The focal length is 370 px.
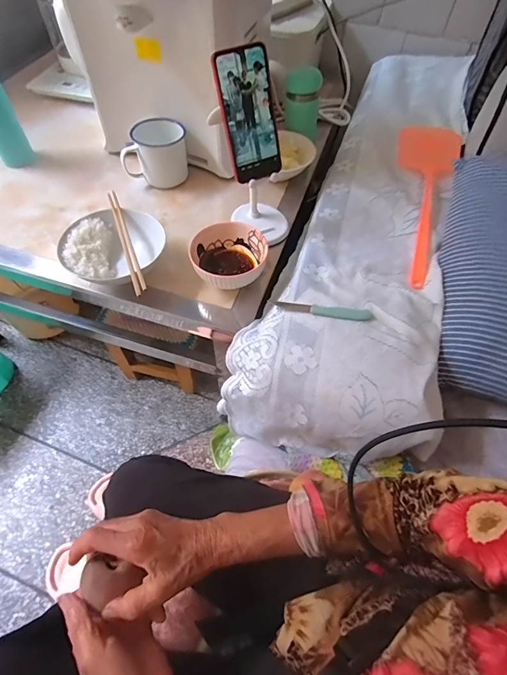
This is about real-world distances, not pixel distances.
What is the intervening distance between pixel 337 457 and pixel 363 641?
260 mm

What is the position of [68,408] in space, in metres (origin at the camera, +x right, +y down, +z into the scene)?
(-0.503, 0.195, 1.014)

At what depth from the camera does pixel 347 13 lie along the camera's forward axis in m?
0.901

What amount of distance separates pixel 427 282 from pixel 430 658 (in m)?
0.466

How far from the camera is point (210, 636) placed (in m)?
0.441

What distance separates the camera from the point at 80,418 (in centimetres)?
100.3

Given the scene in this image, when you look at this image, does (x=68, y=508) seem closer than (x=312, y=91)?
No

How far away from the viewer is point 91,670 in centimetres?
30.7

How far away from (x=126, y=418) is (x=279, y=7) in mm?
1017

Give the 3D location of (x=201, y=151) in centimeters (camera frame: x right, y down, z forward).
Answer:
(-10.1, -36.0, 72.1)

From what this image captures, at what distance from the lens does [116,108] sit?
0.699m

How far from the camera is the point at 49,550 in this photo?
829 mm

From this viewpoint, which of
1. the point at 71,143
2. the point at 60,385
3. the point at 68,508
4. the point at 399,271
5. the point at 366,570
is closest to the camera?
the point at 366,570

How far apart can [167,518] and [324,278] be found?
0.389 meters

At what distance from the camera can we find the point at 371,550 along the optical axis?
0.359 metres

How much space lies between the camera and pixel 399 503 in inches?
14.03

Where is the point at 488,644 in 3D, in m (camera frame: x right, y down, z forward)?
(0.136, 0.178, 0.216)

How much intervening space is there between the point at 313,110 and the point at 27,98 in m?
0.677

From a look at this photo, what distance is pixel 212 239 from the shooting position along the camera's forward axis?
23.38 inches

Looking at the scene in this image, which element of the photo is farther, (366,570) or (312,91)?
(312,91)

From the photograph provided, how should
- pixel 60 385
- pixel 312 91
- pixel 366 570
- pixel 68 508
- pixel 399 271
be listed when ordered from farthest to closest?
pixel 60 385 > pixel 68 508 > pixel 312 91 > pixel 399 271 > pixel 366 570

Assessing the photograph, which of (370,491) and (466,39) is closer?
(370,491)

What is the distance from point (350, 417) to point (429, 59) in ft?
3.030
